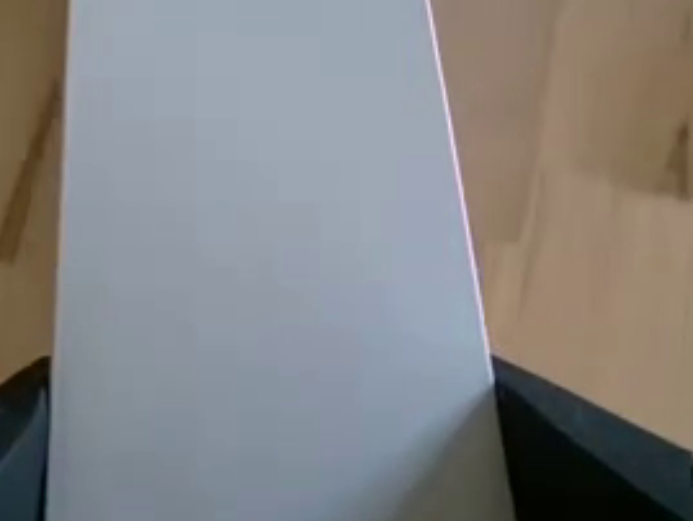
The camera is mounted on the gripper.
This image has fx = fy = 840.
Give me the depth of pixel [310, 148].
about 10 cm
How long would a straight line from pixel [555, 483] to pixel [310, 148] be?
about 5 cm
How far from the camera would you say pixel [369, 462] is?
about 9 cm
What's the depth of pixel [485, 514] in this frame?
about 9 cm
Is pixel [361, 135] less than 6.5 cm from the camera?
no
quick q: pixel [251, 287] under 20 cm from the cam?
yes
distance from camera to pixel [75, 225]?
about 9 cm
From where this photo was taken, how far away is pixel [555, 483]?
about 9 cm
